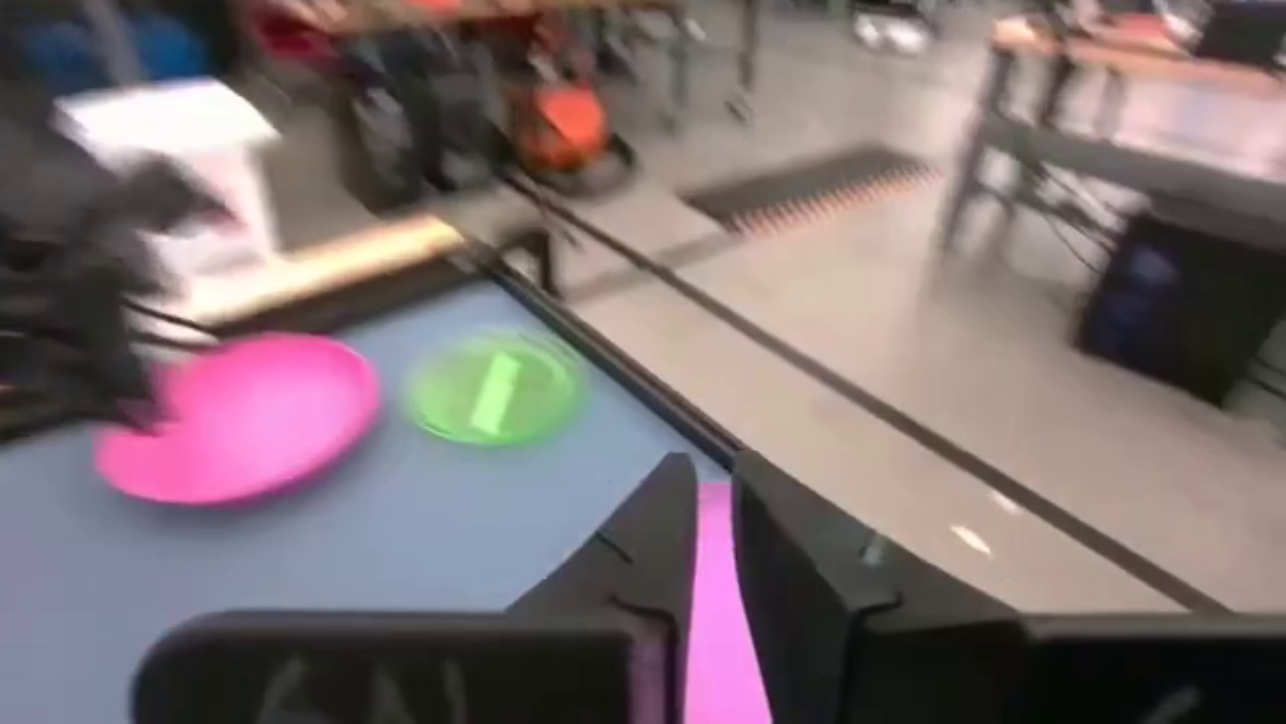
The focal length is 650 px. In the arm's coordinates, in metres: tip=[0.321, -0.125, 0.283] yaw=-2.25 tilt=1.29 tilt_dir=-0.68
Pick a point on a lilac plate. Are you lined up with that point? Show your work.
Lilac plate: pixel (714, 602)
Spot straight below the gripper: below the image
Error right in the image ~ 0.035 m
Error up in the image ~ 0.166 m
Image right, in the arm's axes = (cos(yaw), sin(yaw)) = (cos(-2.25), sin(-2.25)) = (-0.628, -0.778)
Image up, in the arm's axes = (-sin(yaw), cos(yaw)) = (0.778, -0.628)
Move = error right * image right + error up * image up = 0.035 * (-0.628, -0.778) + 0.166 * (0.778, -0.628) = (0.107, -0.131) m
New position = tip + move = (0.321, -0.125) + (0.107, -0.131) = (0.428, -0.256) m
Distance to move = sqrt(0.107**2 + (-0.131)**2) = 0.169 m
Lined up (within 0.02 m)? 0.169 >= 0.02, so no
